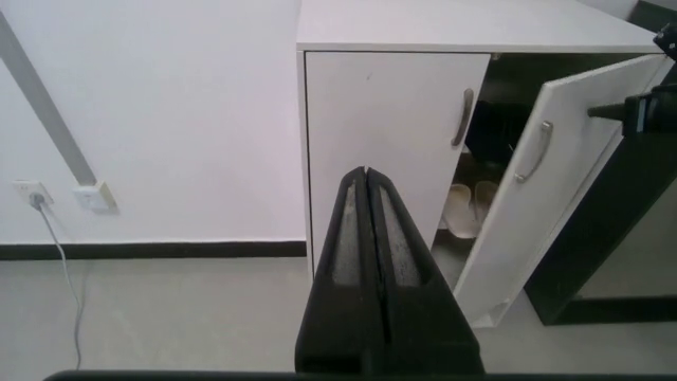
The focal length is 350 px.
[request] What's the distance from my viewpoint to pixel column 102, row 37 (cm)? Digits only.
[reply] 60.1
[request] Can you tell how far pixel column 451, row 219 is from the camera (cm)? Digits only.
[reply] 69.6
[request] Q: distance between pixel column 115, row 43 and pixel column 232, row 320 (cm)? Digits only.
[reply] 65.2
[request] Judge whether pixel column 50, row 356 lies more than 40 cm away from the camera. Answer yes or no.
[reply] yes
